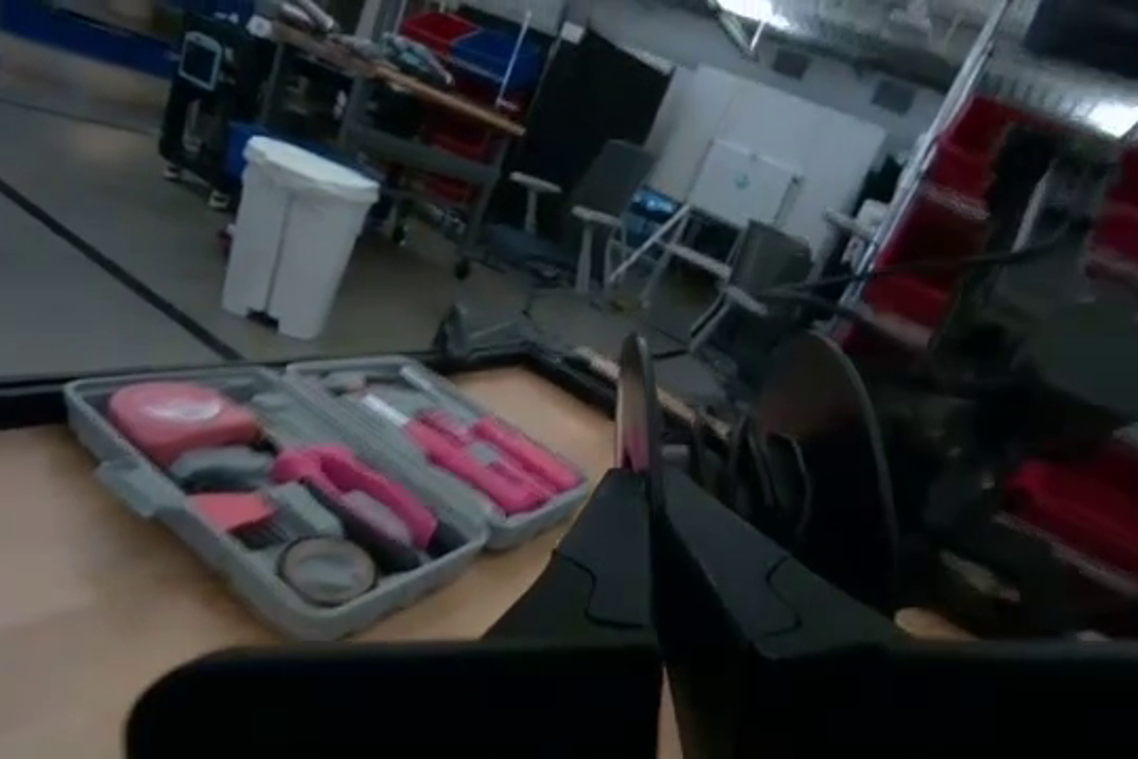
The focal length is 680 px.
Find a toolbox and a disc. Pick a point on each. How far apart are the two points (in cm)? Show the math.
Toolbox: pixel (275, 492), depth ≈ 34.0 cm
Disc: pixel (329, 572), depth ≈ 30.5 cm
Offset in the image plane ≈ 5.1 cm
Depth offset = 34.0 − 30.5 = 3.5 cm
Straight-line distance = √(offset in the image plane² + depth offset²) = √(5.1² + 3.5²) = 6.2 cm
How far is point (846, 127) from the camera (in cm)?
441.4
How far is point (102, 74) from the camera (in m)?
4.62
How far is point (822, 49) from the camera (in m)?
4.48
